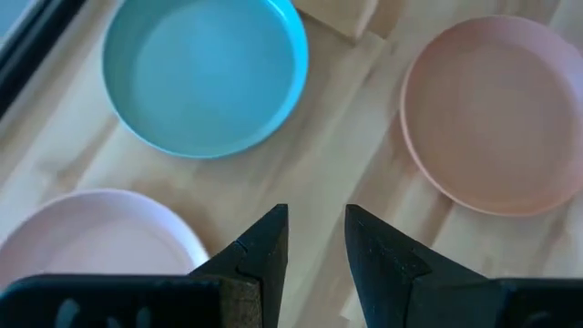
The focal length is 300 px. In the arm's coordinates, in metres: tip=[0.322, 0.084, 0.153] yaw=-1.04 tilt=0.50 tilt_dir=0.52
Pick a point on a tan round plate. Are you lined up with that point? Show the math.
Tan round plate: pixel (493, 87)
Where the gripper would land: (304, 214)
Error right in the image ≈ 0.187 m
Error up in the image ≈ 0.122 m
Image right, in the arm's axes = (cos(yaw), sin(yaw)) = (cos(-1.04), sin(-1.04)) = (0.506, -0.862)
Image up, in the arm's axes = (-sin(yaw), cos(yaw)) = (0.862, 0.506)
Move = error right · image right + error up · image up = 0.187 · (0.506, -0.862) + 0.122 · (0.862, 0.506) = (0.200, -0.099) m
New position = tip + move = (0.322, 0.084) + (0.200, -0.099) = (0.522, -0.015) m
Length of the move = √(0.200² + (-0.099)²) = 0.223 m
Lined up (within 0.02 m)? 0.223 ≥ 0.02, so no
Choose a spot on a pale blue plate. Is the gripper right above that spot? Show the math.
Pale blue plate: pixel (205, 57)
Where the gripper would land: (304, 214)
Error right in the image ≈ -0.095 m
Error up in the image ≈ 0.150 m
Image right, in the arm's axes = (cos(yaw), sin(yaw)) = (cos(-1.04), sin(-1.04)) = (0.506, -0.862)
Image up, in the arm's axes = (-sin(yaw), cos(yaw)) = (0.862, 0.506)
Move = error right · image right + error up · image up = -0.095 · (0.506, -0.862) + 0.150 · (0.862, 0.506) = (0.081, 0.158) m
New position = tip + move = (0.322, 0.084) + (0.081, 0.158) = (0.403, 0.242) m
Length of the move = √(0.081² + 0.158²) = 0.178 m
Lined up (within 0.02 m)? 0.178 ≥ 0.02, so no
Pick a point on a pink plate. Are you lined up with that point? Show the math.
Pink plate: pixel (102, 231)
Where the gripper would land: (304, 214)
Error right in the image ≈ -0.185 m
Error up in the image ≈ -0.017 m
Image right, in the arm's axes = (cos(yaw), sin(yaw)) = (cos(-1.04), sin(-1.04)) = (0.506, -0.862)
Image up, in the arm's axes = (-sin(yaw), cos(yaw)) = (0.862, 0.506)
Move = error right · image right + error up · image up = -0.185 · (0.506, -0.862) + (-0.017) · (0.862, 0.506) = (-0.108, 0.151) m
New position = tip + move = (0.322, 0.084) + (-0.108, 0.151) = (0.214, 0.235) m
Length of the move = √((-0.108)² + 0.151²) = 0.186 m
Lined up (within 0.02 m)? 0.186 ≥ 0.02, so no
